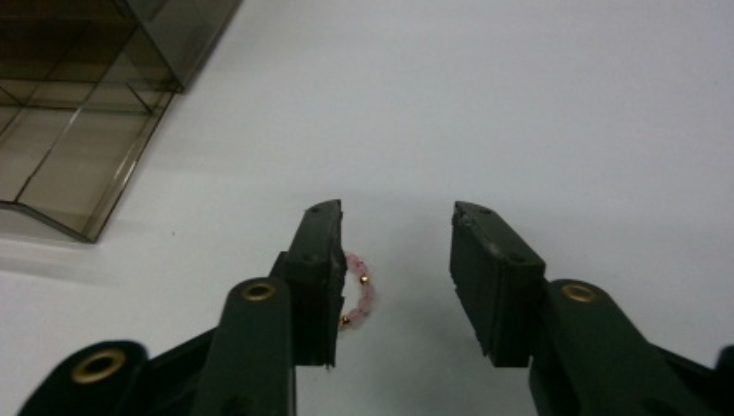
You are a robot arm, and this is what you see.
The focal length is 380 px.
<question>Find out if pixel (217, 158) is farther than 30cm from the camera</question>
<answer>No.</answer>
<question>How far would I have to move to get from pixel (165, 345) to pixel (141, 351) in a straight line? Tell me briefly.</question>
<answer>distance from pixel (165, 345) to pixel (141, 351) is roughly 7.1cm</answer>
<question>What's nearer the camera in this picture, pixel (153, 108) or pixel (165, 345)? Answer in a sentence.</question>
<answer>For pixel (153, 108) versus pixel (165, 345), closer to the camera is pixel (165, 345).</answer>
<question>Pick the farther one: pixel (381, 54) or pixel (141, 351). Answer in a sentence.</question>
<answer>In terms of distance to the camera, between pixel (381, 54) and pixel (141, 351) the larger belongs to pixel (381, 54).</answer>
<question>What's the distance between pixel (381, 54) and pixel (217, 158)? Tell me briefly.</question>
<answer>Measured point to point, pixel (381, 54) and pixel (217, 158) are 9.2cm apart.</answer>
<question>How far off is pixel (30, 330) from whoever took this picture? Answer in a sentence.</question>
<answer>By my estimate, pixel (30, 330) is 12.8cm from the camera.</answer>
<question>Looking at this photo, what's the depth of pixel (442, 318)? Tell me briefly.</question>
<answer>Looking through the camera, pixel (442, 318) is about 11.6cm away.</answer>
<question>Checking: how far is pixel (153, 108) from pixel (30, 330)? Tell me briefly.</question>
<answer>As the crow flies, pixel (153, 108) to pixel (30, 330) is 10.1cm.</answer>
